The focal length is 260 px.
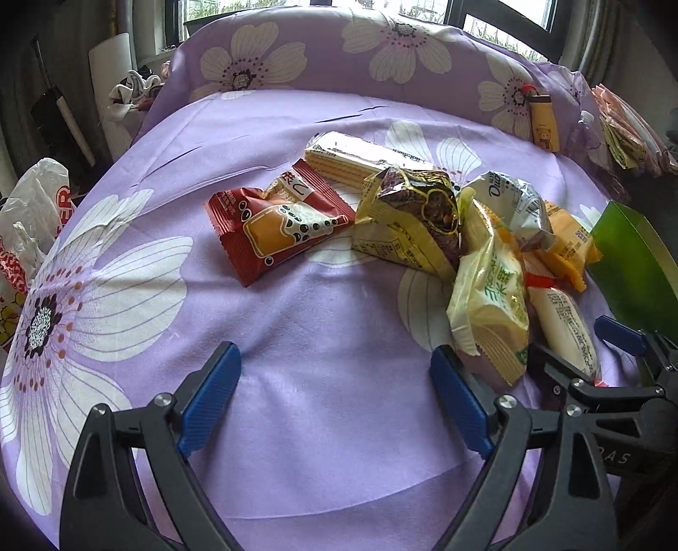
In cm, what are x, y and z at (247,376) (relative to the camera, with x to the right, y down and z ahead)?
(-3.9, 4.2, 10.1)

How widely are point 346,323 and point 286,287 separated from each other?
0.035m

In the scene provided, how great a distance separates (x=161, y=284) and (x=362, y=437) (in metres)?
0.126

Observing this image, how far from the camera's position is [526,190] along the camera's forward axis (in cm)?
12.1

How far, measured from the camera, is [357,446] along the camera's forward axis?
0.087 metres

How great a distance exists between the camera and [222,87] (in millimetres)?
358

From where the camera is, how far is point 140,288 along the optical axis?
0.114 m

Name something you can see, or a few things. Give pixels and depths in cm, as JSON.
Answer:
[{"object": "purple flowered cloth", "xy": [296, 339], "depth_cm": 11.4}]

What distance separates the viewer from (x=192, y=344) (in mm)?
104

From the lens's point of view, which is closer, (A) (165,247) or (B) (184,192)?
(A) (165,247)

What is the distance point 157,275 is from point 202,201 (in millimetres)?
62

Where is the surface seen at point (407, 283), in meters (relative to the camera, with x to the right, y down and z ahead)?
(0.037, 0.003, 0.140)

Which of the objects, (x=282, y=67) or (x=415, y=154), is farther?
(x=282, y=67)

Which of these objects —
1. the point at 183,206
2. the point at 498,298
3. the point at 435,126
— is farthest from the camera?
the point at 435,126

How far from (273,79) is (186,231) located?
0.406 metres

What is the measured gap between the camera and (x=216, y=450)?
0.257 ft

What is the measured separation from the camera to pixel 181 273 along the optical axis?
4.92 inches

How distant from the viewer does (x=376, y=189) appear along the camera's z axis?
12.9 centimetres
